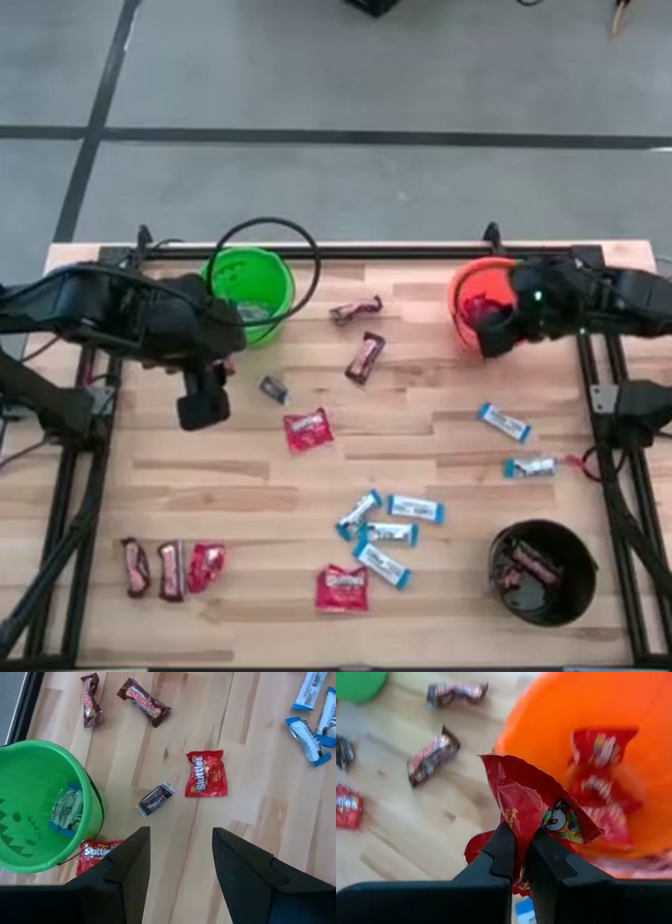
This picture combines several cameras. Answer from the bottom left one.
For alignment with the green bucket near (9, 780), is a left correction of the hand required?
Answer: yep
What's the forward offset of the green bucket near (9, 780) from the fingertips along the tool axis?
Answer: about 225 millimetres
